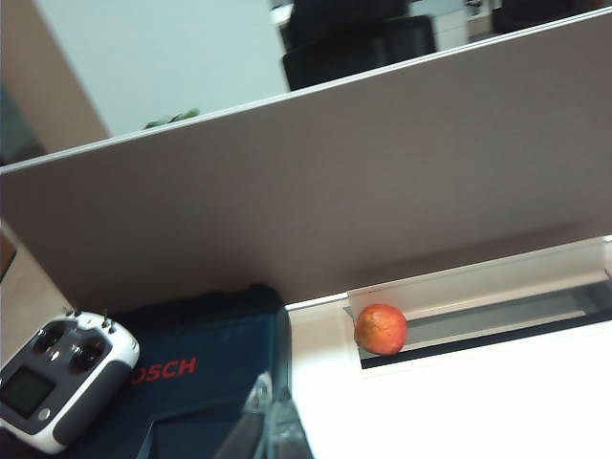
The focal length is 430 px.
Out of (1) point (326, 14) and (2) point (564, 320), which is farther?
(1) point (326, 14)

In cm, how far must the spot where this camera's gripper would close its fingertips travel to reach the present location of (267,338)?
48.0

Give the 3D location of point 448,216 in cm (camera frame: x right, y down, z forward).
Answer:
(19.0, -2.0, 61.3)

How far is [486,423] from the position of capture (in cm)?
49.4

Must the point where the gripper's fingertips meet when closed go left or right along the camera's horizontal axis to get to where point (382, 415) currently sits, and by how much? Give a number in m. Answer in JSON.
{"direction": "right", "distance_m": 0.093}

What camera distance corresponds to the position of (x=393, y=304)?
64.9cm

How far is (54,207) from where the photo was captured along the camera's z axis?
1.866 feet

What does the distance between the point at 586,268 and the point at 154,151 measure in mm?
620

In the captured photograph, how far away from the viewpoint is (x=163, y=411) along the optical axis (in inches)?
19.87

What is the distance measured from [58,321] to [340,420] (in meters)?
0.40

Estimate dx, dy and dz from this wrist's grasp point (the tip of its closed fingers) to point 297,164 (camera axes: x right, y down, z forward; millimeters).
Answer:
(-11, -122, 457)

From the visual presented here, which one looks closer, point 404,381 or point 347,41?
point 404,381

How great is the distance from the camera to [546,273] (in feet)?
2.09

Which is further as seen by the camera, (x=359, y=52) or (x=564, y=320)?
(x=359, y=52)

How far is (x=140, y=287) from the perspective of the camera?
65.7 cm

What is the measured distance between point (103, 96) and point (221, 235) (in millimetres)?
1790

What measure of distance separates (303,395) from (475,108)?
42.6 cm

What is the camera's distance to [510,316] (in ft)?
1.98

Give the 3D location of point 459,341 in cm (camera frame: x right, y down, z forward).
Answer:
(19.7, 15.1, 59.0)

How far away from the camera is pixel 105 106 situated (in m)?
2.07

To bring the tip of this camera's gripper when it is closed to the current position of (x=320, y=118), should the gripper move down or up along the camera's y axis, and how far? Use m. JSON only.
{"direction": "up", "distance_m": 0.172}

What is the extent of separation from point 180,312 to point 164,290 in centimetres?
4.4

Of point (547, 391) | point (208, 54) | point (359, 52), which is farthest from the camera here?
point (208, 54)

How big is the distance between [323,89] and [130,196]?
0.930ft

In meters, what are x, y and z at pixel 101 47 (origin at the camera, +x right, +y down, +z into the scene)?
(-0.941, -0.813, 1.934)

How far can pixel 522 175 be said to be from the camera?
0.58 meters

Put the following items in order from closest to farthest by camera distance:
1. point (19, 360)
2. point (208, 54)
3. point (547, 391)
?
point (547, 391) < point (19, 360) < point (208, 54)
